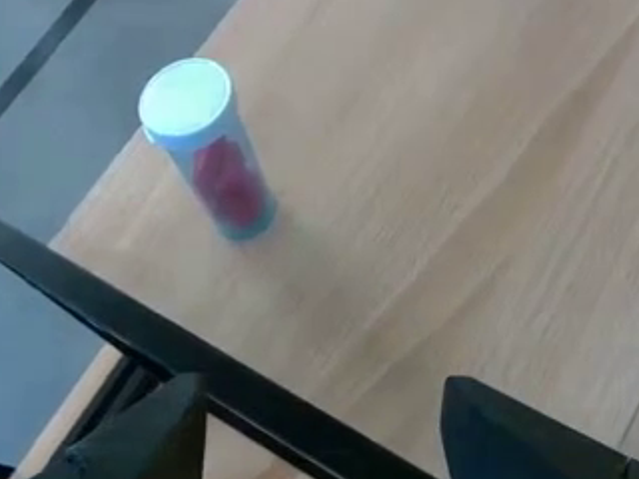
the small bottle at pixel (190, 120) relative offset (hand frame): left 0.033 m, up 0.041 m, forward 0.077 m
